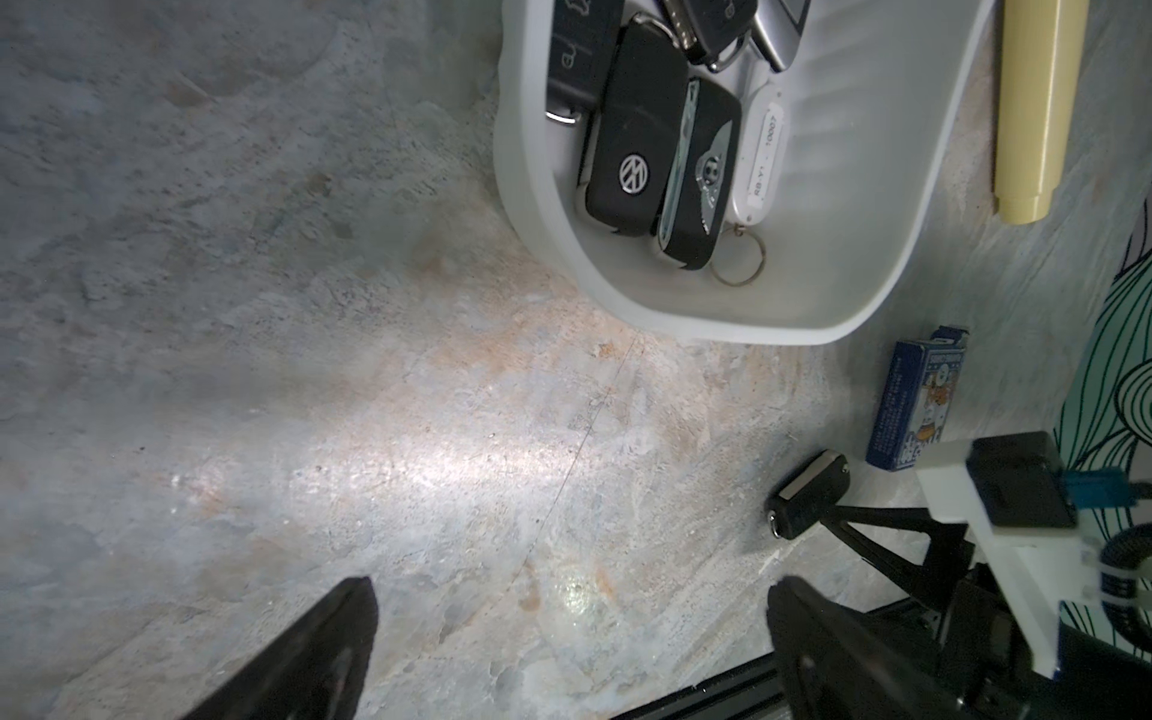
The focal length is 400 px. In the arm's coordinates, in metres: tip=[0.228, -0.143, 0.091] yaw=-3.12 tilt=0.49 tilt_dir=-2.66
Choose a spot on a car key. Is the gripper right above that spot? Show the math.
Car key: pixel (813, 488)
Spot straight below the gripper: (482, 446)
Error right in the picture: about 0.209 m
Error up in the picture: about -0.066 m
Picture right, in the arm's axes = (cos(yaw), sin(yaw)) = (cos(-3.12), sin(-3.12)) = (-1.000, -0.022)
Picture up, in the arm's axes = (-sin(yaw), cos(yaw)) = (0.022, -1.000)
Move = error right * picture right + error up * picture up = 0.209 * (-1.000, -0.022) + (-0.066) * (0.022, -1.000) = (-0.210, 0.061) m
Goal = tip + move = (0.228, -0.143) + (-0.210, 0.061) = (0.018, -0.082) m
Distance to move = sqrt((-0.210)^2 + 0.061^2) = 0.219 m
Lined up (within 0.02 m)? 0.219 >= 0.02, so no
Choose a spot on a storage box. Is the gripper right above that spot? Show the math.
Storage box: pixel (926, 361)
Spot straight below the gripper: (482, 446)
Error right in the picture: about 0.304 m
Error up in the picture: about 0.004 m
Picture right, in the arm's axes = (cos(yaw), sin(yaw)) = (cos(-3.12), sin(-3.12)) = (-1.000, -0.022)
Picture up, in the arm's axes = (-sin(yaw), cos(yaw)) = (0.022, -1.000)
Move = error right * picture right + error up * picture up = 0.304 * (-1.000, -0.022) + 0.004 * (0.022, -1.000) = (-0.304, -0.011) m
Goal = tip + move = (0.228, -0.143) + (-0.304, -0.011) = (-0.076, -0.154) m
Distance to move = sqrt((-0.304)^2 + (-0.011)^2) = 0.304 m
Lined up (within 0.02 m)? 0.304 >= 0.02, so no
